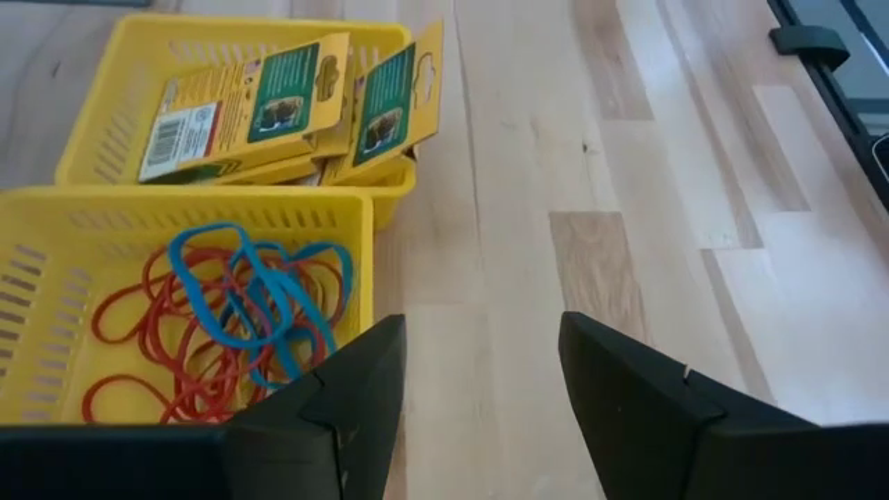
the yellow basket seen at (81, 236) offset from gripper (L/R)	left by 0.180 m
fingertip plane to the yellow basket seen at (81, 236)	0.099 m
